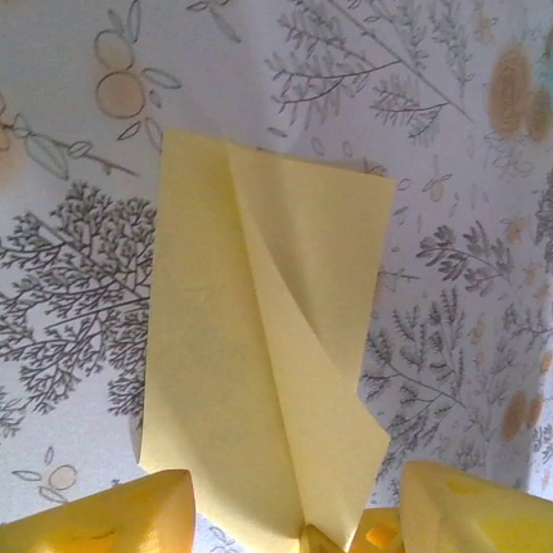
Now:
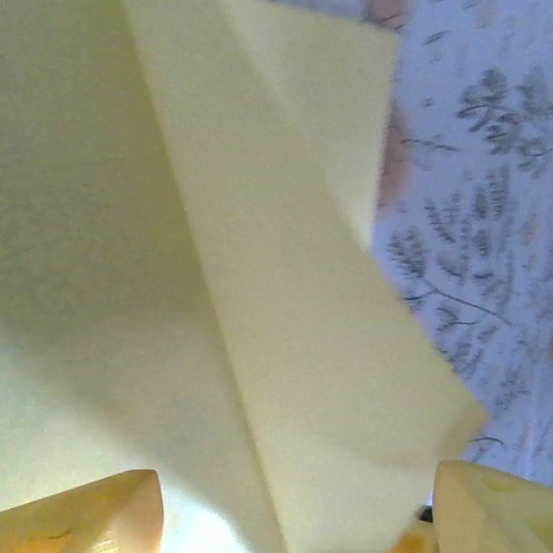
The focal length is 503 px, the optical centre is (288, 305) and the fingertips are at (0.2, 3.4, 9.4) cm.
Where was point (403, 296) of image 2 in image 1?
[373, 376]
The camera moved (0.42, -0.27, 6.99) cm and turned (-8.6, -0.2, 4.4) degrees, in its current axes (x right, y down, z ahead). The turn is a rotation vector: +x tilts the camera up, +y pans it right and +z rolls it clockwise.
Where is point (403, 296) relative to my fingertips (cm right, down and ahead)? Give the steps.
In image 1: (373, 376)
Lens distortion: small
Without the rotation = (373, 376) rotated by (8.6, 0.2, -4.4) degrees = (376, 293)
Parallax in x = 376 - 403 = -27 px
Pixels from centre = 376 - 288 = 88 px
Depth = (focal length * move right - pixels from centre * move ahead) / parallax = (503 * 0.42 - 88 * 6.99) / (-27) = (211.26 - 615.12) / (-27) = -403.86 / (-27) = 15.0 cm
Right of the camera = (x - centre x) * depth / focal length = (403 - 288) * 15.0 / 503 = 3.4 cm
Down from the camera = (y - centre y) * depth / focal length = (296 - 305) * 15.0 / 503 = -0.3 cm
From the fingertips = (right, down, depth) - fingertips = (3.4, -0.3, 15.0) - (0.2, 3.4, 9.4) = (3.2, -3.7, 5.6) cm
If I closed now, would that point be between the fingertips? no
